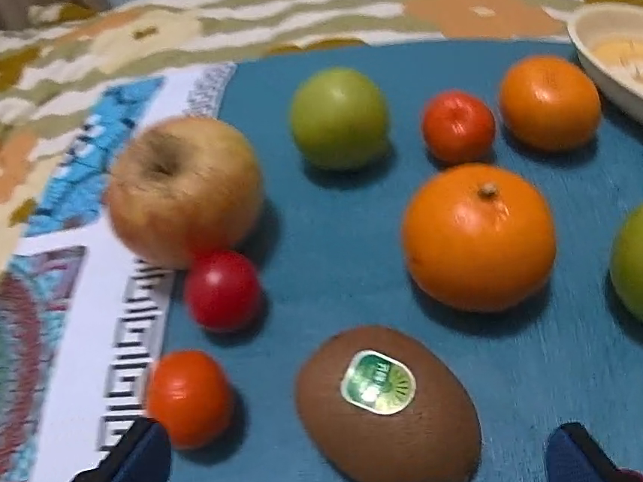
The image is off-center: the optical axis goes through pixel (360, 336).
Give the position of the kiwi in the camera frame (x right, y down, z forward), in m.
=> (0.007, 0.033, 0.132)
